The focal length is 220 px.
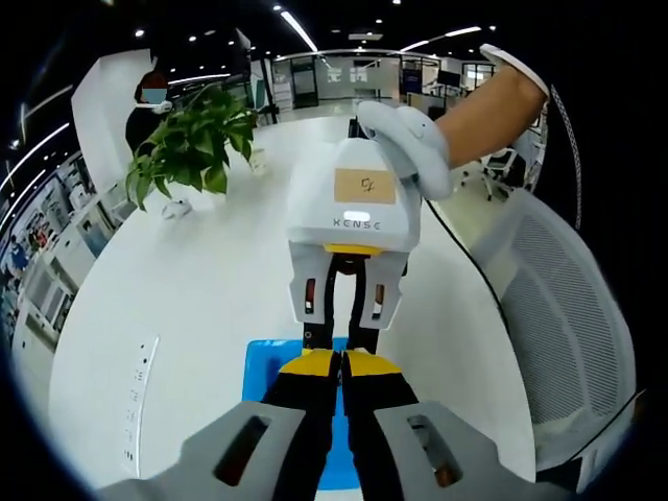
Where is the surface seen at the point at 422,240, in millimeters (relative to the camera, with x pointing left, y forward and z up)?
(-159, 399, 20)

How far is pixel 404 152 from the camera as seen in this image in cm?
9.3

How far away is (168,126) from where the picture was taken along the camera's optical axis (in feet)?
1.208

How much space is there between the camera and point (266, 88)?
4.153ft

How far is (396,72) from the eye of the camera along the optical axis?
426.9 cm

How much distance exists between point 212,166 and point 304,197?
475 millimetres

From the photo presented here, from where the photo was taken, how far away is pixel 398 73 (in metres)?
4.283

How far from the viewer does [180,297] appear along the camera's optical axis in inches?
13.08

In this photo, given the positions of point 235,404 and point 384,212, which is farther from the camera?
point 235,404

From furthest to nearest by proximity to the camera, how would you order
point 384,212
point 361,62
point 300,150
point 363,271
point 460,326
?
point 361,62, point 300,150, point 460,326, point 363,271, point 384,212

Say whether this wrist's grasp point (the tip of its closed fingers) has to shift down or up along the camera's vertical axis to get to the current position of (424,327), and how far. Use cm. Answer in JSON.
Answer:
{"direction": "down", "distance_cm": 4.6}

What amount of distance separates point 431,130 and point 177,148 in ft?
1.665

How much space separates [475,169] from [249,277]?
2.921m

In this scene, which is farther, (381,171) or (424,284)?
(424,284)

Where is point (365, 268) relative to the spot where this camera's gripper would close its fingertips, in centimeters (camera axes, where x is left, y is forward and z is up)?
(-1.5, 3.6, 4.6)

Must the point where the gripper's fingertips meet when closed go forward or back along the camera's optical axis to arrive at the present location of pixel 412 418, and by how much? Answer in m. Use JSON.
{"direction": "back", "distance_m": 0.067}

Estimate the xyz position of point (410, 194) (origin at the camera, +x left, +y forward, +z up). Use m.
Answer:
(-0.036, 0.105, 0.029)

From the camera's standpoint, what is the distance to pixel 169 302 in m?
0.324

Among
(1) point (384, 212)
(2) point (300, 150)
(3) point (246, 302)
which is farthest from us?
(2) point (300, 150)

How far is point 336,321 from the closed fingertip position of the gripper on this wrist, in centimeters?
18.4

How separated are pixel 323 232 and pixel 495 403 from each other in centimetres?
30.0

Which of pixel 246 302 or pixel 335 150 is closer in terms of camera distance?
pixel 335 150

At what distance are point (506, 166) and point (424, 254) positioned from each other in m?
2.091

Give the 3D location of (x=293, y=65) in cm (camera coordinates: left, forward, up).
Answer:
(120.3, 425.0, 496.9)

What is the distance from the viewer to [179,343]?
0.264 m

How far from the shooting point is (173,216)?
55.3 cm

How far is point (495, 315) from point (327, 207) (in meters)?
0.327
